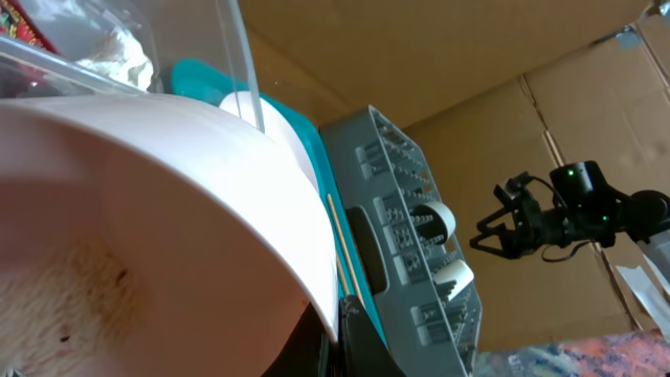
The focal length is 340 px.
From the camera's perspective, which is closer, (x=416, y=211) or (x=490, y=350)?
(x=416, y=211)

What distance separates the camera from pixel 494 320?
1041mm

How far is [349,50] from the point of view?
67.9 cm

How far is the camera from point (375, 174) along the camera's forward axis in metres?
0.594

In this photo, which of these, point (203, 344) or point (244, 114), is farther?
point (244, 114)

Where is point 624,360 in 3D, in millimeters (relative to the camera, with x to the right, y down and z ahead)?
(789, 468, 922)

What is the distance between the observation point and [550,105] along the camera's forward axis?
3.452 feet

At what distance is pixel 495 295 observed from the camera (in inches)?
41.17

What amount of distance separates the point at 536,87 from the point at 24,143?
4.121 feet

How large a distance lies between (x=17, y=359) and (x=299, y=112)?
519mm

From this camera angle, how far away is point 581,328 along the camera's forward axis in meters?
0.961

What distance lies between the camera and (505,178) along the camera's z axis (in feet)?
3.562

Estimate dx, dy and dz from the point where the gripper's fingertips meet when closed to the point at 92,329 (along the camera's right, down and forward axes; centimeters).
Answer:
(-8.4, 1.5, 2.2)

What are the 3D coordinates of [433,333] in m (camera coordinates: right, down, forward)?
(0.153, 0.225, 0.530)

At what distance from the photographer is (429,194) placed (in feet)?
3.340

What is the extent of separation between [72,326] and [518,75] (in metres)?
1.235

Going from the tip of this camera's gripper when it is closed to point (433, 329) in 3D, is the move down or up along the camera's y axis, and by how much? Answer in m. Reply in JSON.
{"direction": "down", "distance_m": 0.185}

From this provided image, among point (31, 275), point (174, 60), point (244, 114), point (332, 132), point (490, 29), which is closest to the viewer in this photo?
point (31, 275)

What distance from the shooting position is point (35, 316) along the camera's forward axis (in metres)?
0.108

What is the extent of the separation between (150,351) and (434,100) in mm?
1040

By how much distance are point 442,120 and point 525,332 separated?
0.715 metres

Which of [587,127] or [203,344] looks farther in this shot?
[587,127]

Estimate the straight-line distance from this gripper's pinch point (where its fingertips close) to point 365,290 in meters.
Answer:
0.443

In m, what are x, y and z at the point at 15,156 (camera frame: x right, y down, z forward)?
(-0.085, -0.009, 0.090)

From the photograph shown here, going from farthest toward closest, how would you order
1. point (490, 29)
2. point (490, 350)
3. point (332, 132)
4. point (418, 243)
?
1. point (490, 350)
2. point (490, 29)
3. point (332, 132)
4. point (418, 243)

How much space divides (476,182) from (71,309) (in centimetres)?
114.6

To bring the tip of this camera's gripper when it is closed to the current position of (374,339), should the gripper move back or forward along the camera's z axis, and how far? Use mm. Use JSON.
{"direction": "back", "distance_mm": 28}
